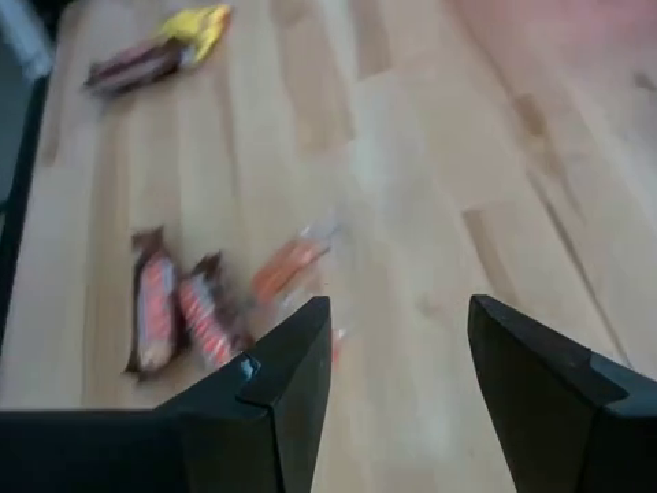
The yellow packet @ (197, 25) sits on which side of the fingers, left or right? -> Left
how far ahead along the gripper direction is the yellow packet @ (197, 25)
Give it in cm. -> 33.5cm
